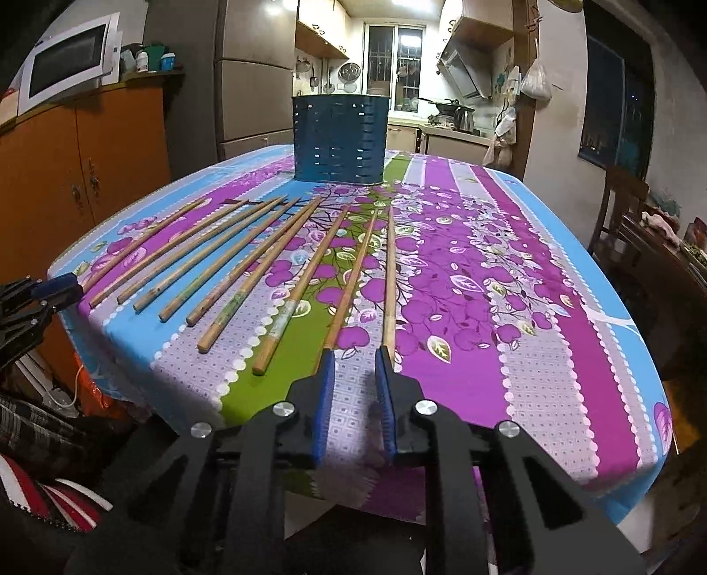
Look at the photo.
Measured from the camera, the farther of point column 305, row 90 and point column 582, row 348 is point column 305, row 90.
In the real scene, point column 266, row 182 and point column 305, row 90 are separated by 2932 mm, point to point.
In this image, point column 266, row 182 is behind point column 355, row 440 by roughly 298 mm.
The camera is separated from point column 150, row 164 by 731 mm.
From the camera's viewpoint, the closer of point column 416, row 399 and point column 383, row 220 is point column 416, row 399.
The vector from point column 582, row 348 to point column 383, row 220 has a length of 232 mm.
